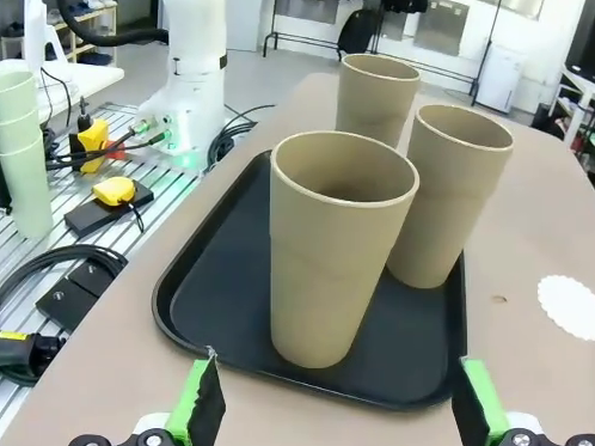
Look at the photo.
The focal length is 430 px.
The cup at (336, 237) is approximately 7.1 cm in width.
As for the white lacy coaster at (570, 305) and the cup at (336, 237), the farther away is the white lacy coaster.
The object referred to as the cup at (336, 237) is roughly 16.3 cm long.
